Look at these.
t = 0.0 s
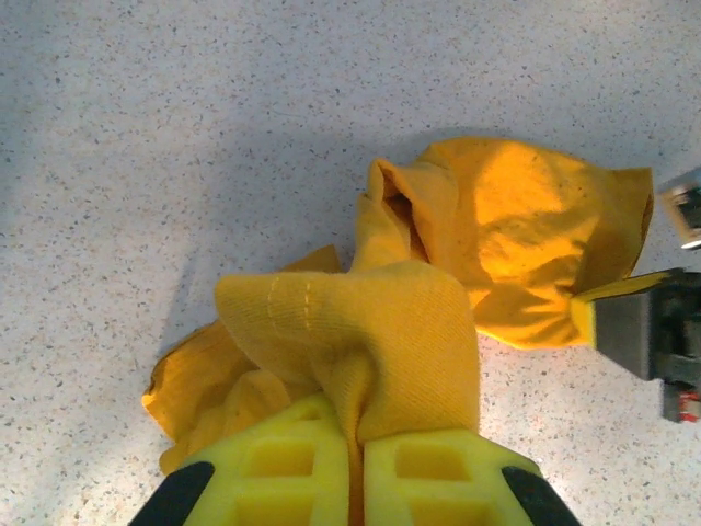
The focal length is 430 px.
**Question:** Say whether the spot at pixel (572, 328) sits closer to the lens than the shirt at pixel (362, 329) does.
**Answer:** no

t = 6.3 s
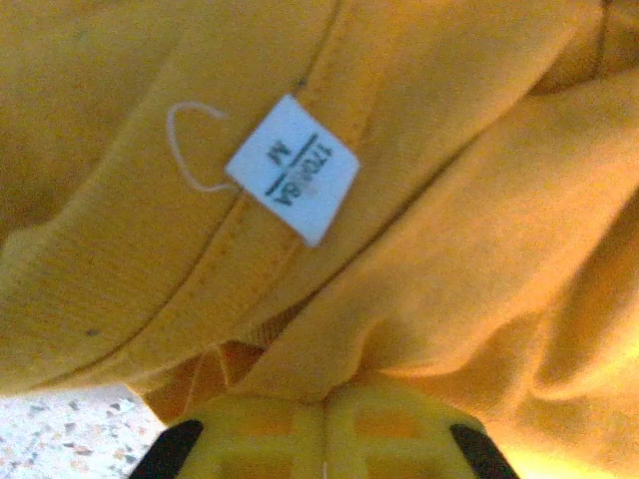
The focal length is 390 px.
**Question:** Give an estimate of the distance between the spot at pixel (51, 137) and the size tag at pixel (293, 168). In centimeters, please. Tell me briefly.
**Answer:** Around 4.4 centimeters.

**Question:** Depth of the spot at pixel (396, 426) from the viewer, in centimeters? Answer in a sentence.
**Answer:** I'd estimate 6.8 centimeters.

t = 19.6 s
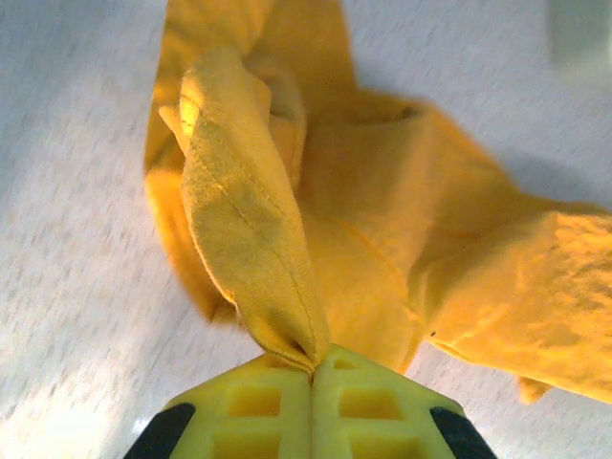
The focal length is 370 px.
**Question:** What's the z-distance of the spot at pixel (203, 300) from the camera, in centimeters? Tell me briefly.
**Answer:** Roughly 29.3 centimeters.

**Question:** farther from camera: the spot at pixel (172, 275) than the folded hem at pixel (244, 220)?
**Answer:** yes

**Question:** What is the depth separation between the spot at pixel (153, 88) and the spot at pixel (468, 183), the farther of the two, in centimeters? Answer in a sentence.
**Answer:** Depth difference is 8.7 centimeters.

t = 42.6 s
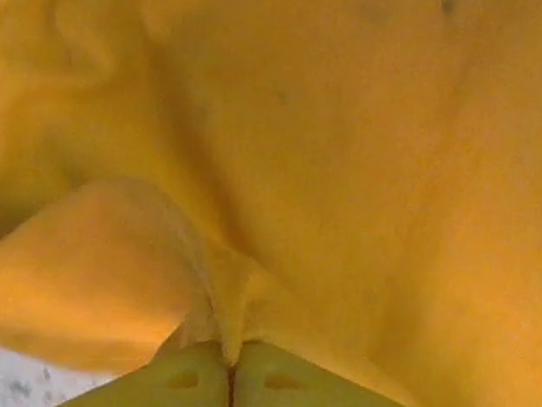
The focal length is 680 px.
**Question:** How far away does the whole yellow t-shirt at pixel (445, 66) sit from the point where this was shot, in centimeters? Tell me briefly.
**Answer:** 18.2 centimeters from the camera.

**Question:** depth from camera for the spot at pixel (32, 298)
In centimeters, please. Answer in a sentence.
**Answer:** It's about 17.6 centimeters away.

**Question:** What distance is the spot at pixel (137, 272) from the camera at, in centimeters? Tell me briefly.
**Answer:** 17.2 centimeters.

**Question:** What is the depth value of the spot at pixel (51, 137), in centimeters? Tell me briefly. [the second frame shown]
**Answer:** Maybe 6.9 centimeters.

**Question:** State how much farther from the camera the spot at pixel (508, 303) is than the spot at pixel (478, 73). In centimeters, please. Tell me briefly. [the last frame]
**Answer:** About 3.2 centimeters.

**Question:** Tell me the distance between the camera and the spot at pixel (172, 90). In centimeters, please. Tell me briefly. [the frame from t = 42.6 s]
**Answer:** Estimated at 17.1 centimeters.

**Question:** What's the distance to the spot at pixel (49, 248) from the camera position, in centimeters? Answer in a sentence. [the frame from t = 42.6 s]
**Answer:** The camera is 17.1 centimeters from the spot at pixel (49, 248).

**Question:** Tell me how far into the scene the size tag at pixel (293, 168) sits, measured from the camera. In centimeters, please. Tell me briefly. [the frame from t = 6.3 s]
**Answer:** 6.7 centimeters or so.

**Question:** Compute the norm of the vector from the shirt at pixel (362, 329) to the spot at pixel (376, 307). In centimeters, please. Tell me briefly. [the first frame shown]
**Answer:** Looks like 0.5 centimeters.

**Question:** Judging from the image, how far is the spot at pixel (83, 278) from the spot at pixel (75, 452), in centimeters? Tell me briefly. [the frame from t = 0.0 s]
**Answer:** Straight line: 11.3 centimeters.

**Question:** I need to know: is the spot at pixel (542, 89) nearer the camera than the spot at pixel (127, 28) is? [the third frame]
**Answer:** no

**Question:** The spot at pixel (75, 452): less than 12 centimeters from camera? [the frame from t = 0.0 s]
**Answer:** no

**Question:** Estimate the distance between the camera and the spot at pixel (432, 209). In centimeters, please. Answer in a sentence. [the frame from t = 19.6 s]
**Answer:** It's 35.9 centimeters away.

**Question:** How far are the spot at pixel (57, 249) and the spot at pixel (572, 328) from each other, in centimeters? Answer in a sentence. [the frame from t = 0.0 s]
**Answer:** That's roughly 37.2 centimeters.

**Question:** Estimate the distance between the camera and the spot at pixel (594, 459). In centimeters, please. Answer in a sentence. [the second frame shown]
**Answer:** The spot at pixel (594, 459) sits about 9.3 centimeters away.

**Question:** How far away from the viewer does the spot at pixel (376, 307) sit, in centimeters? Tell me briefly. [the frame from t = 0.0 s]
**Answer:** Close to 7.4 centimeters.

